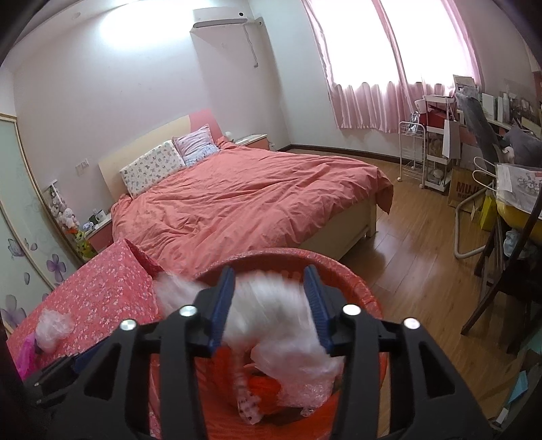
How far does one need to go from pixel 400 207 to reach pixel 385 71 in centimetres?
135.0

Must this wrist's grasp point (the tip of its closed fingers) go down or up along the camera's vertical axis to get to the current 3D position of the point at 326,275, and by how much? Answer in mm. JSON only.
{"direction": "down", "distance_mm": 28}

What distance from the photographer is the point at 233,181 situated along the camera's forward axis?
132.0 centimetres

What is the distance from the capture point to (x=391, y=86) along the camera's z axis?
1419 millimetres

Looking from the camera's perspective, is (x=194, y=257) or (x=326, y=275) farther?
(x=194, y=257)

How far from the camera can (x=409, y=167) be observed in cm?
171.5

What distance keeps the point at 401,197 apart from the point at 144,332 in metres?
1.79

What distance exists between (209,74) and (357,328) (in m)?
2.88

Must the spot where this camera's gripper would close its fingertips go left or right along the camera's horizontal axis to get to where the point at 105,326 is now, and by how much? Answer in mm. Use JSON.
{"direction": "left", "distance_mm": 256}

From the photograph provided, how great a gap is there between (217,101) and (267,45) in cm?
122.1

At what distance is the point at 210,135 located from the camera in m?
2.23

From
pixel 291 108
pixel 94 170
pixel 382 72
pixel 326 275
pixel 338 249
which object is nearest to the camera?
pixel 326 275

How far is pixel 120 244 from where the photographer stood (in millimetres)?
439

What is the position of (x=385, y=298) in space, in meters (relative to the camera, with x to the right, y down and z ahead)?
(0.564, 0.375, 0.852)

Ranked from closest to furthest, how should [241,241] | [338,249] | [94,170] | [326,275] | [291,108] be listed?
[326,275]
[241,241]
[338,249]
[94,170]
[291,108]

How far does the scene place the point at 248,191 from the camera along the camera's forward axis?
3.667 ft

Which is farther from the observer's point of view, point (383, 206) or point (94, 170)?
point (94, 170)

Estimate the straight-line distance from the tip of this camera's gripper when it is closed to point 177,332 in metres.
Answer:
0.07

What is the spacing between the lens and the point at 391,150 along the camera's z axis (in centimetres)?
190.6

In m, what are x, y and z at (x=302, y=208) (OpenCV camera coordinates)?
(0.125, -0.049, 0.785)

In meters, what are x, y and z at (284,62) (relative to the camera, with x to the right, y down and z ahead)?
(0.207, -2.194, 2.261)

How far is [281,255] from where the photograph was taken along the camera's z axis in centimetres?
27.6

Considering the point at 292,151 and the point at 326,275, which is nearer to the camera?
the point at 326,275

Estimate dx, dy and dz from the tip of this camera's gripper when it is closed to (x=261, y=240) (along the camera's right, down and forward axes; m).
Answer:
(-0.031, 0.028, 0.574)

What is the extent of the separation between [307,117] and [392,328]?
2.96 meters

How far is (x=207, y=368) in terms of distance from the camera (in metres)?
0.25
